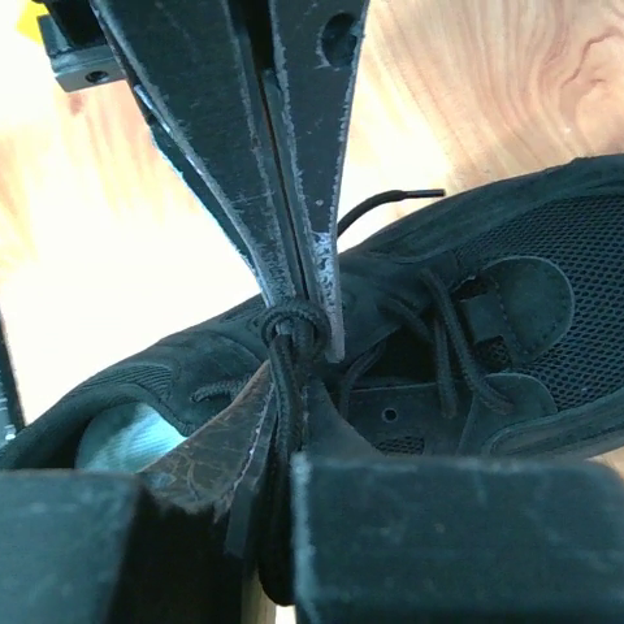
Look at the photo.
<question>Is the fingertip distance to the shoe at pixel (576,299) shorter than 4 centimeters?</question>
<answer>no</answer>
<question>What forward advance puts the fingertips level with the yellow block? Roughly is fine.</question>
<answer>28 centimeters</answer>
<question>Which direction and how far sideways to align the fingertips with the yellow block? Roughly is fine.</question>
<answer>18 centimeters to the left</answer>
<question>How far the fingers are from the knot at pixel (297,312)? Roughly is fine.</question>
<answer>3 centimeters</answer>
